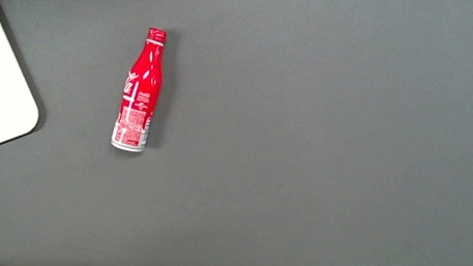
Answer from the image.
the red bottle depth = 59.2 centimeters
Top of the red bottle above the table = 3.9 centimeters
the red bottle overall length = 18.7 centimeters
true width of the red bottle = 5.2 centimeters
